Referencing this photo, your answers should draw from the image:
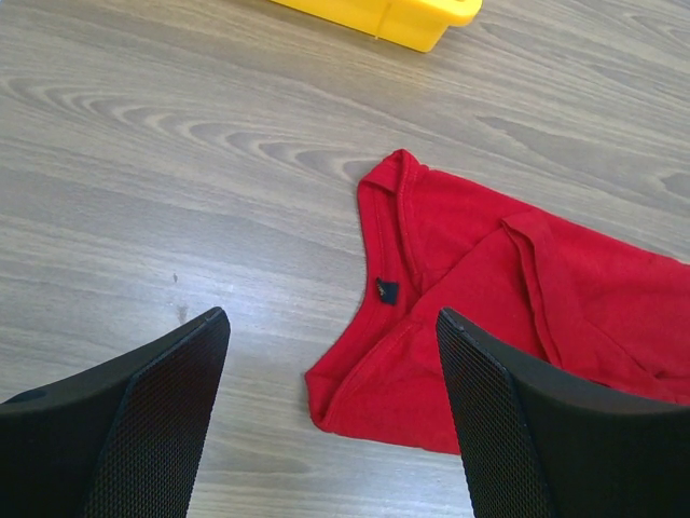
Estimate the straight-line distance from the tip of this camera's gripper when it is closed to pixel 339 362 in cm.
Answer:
14.4

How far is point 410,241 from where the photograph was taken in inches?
12.11

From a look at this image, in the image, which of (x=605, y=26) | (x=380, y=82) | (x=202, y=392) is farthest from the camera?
(x=605, y=26)

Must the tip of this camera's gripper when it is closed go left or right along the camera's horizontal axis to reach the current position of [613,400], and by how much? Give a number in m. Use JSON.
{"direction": "right", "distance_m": 0.050}

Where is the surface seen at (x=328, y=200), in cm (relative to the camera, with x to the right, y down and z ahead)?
(-1.4, -4.7, 31.1)

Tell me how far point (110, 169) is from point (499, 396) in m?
0.286

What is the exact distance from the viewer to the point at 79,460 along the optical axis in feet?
0.226

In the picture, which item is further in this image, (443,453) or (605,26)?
(605,26)

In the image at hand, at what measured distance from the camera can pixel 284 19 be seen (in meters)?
0.332

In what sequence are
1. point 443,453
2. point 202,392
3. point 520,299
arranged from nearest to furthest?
1. point 202,392
2. point 443,453
3. point 520,299

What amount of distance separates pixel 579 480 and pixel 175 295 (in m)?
0.260

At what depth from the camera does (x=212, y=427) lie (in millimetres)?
264

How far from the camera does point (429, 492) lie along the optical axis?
0.937ft

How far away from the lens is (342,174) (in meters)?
0.317

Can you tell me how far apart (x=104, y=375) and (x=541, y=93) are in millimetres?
405

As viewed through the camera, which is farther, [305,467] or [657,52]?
[657,52]

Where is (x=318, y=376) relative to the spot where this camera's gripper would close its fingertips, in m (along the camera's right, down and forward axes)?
(-0.013, 0.055, 0.130)

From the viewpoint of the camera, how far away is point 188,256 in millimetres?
281

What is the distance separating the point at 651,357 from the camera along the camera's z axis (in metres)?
0.336

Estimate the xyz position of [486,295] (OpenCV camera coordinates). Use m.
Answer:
(0.103, 0.023, 0.312)

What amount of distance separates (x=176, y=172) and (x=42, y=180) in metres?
0.082

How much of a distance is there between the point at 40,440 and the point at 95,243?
24.4cm

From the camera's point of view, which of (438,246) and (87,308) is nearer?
(87,308)

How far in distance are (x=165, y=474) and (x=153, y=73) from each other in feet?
0.952

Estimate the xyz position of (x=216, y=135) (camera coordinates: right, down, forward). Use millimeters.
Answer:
(-94, -92, 302)

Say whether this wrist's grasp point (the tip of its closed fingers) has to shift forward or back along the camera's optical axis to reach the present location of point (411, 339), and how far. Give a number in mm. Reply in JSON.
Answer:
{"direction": "forward", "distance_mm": 140}

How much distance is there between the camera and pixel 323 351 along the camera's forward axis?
28.9cm
